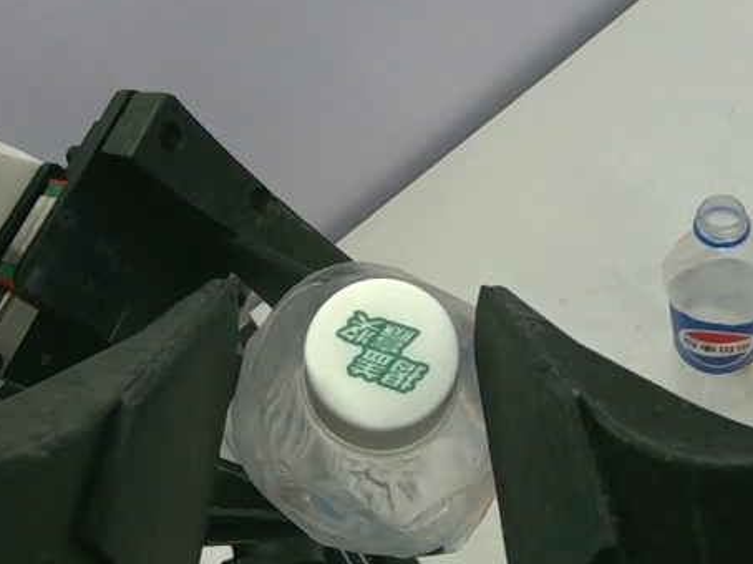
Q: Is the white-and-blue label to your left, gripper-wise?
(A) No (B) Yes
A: (A) No
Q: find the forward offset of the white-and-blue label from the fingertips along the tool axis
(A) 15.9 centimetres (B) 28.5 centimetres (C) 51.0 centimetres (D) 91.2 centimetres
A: (A) 15.9 centimetres
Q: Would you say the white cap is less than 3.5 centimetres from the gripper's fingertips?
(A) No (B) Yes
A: (B) Yes
